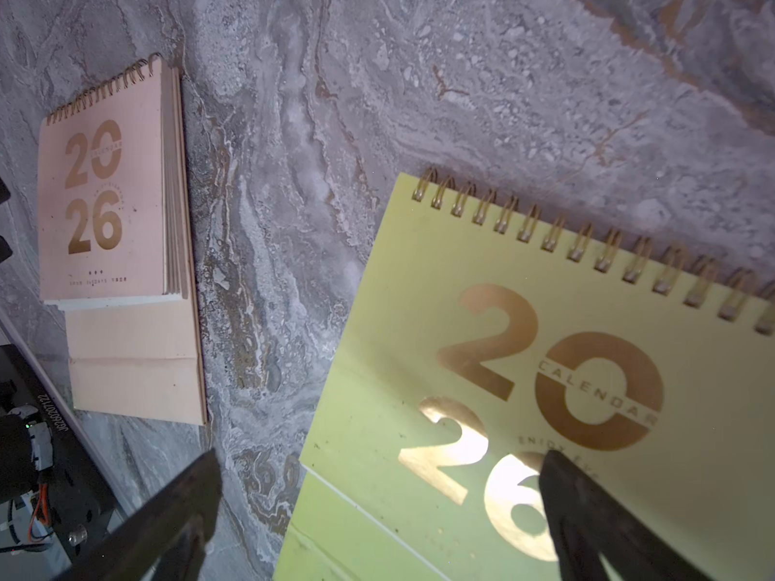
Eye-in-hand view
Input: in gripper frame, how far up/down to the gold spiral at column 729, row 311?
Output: up by 39mm
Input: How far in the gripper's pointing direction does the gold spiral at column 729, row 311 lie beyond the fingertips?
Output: 21mm
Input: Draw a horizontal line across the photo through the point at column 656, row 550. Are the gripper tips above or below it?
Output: above
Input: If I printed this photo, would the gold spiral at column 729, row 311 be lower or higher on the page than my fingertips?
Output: higher
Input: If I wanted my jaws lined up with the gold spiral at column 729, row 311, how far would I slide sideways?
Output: right by 103mm
